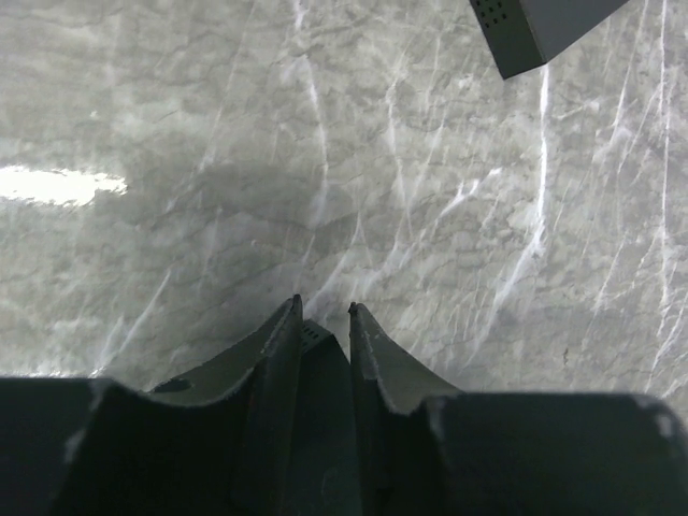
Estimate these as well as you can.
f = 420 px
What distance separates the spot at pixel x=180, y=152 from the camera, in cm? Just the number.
14.5
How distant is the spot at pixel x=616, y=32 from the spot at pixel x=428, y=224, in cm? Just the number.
16.1
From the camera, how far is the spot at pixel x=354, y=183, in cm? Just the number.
17.3
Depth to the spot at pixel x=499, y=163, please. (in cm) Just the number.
20.4
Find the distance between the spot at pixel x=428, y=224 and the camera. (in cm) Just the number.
19.0
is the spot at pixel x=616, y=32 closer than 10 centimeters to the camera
No.
